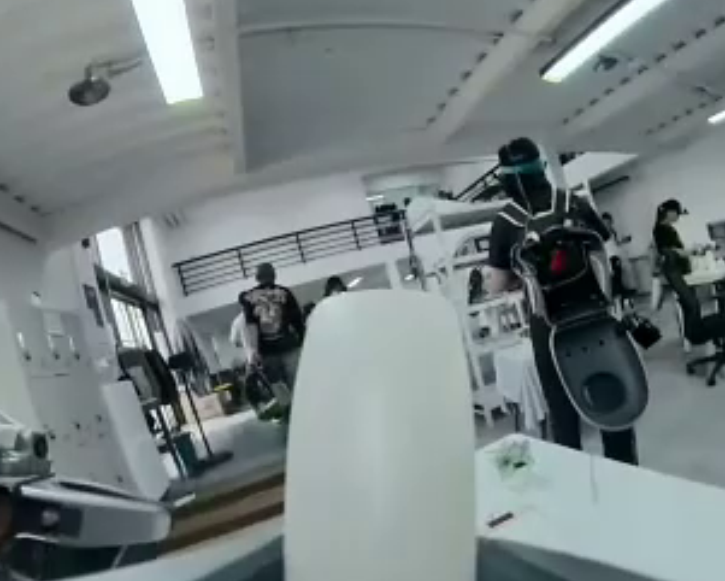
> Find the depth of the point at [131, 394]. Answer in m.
2.723 metres
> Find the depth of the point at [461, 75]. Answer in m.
2.849 metres
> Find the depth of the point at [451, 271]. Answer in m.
2.841 metres
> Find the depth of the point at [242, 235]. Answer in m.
5.225 metres
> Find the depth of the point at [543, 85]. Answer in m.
3.177 metres
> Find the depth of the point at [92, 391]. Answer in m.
2.171 metres
